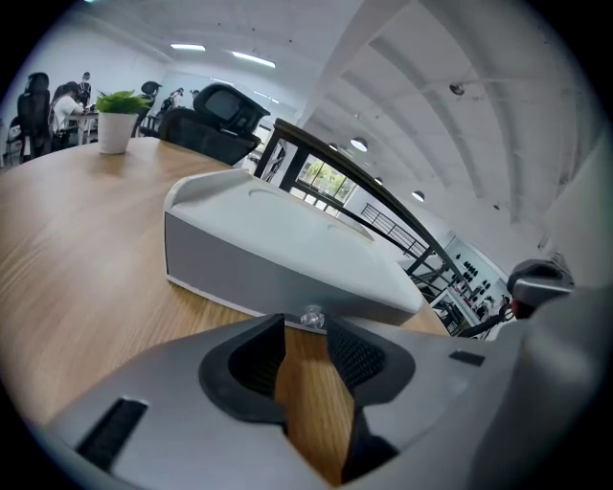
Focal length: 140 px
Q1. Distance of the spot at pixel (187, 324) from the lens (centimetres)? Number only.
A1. 8.2

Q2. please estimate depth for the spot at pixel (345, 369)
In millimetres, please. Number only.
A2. 70

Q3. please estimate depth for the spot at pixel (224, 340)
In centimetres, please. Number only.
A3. 6.1

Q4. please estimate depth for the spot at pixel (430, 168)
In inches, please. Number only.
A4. 152.9

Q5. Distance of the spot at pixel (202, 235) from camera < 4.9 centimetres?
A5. No

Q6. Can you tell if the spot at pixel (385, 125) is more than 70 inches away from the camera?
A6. Yes

